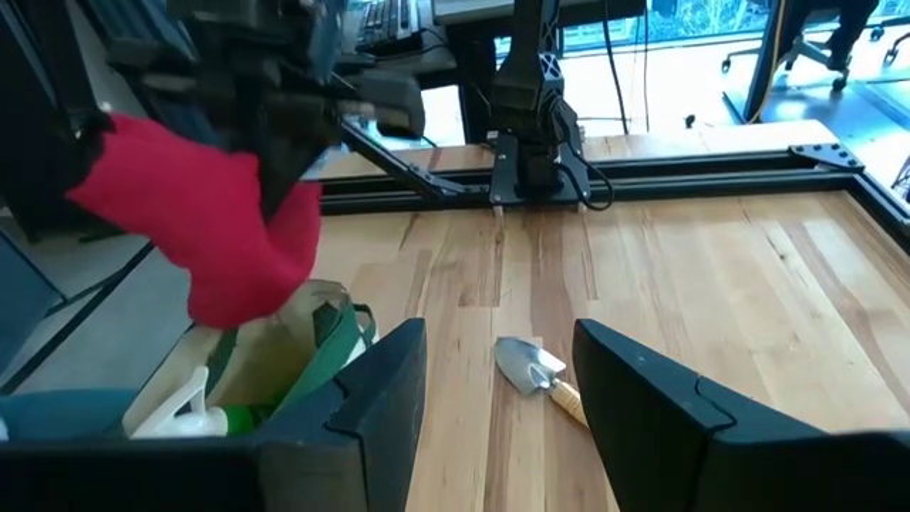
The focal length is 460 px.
### How far off is the trowel @ x=533, y=366 from the fingertips in each gripper direction?
5 centimetres to the right / 18 centimetres down / 25 centimetres forward

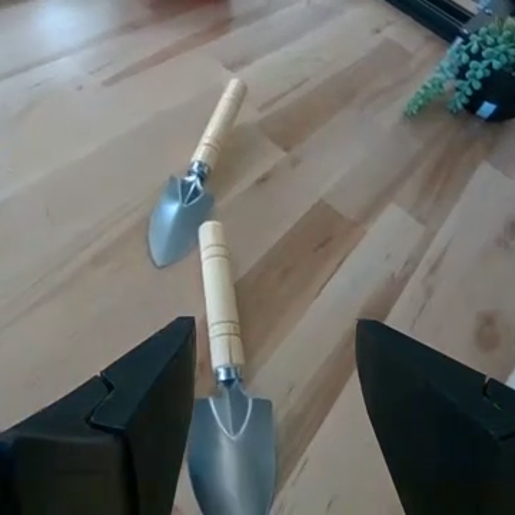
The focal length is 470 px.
### How far off is the blade @ x=232, y=439 from the fingertips in each gripper direction?
1 centimetre to the left / 10 centimetres down / 9 centimetres forward

